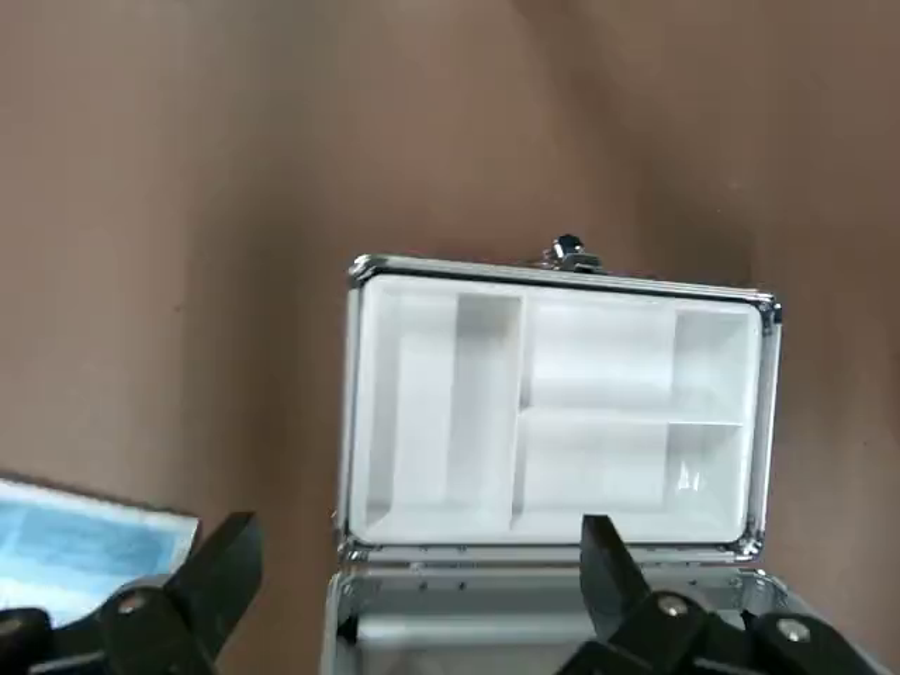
the lid ahead of fingertips along the gripper's axis: 7.1 inches
the lid horizontal side vs hand: Right
